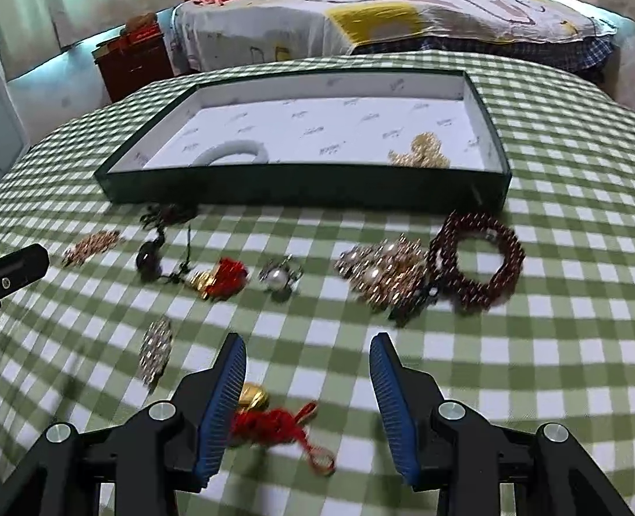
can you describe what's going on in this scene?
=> a black two-fingered gripper is reaching over a table with a green and white checked cloth. small pieces of jewellery and beaded trinkets are scattered on it, in front of a shallow open box with a white lining. a bed with a patterned cover is visible in the background.
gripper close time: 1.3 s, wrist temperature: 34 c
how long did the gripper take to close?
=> 1.3 s
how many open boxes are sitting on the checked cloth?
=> there's one open box.
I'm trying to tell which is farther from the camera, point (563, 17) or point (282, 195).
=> point (563, 17)
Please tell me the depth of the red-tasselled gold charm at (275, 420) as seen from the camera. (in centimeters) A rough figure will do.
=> 14cm
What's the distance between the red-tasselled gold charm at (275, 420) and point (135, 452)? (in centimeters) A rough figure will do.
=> 9cm
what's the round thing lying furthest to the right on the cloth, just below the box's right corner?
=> a dark red beaded bracelet
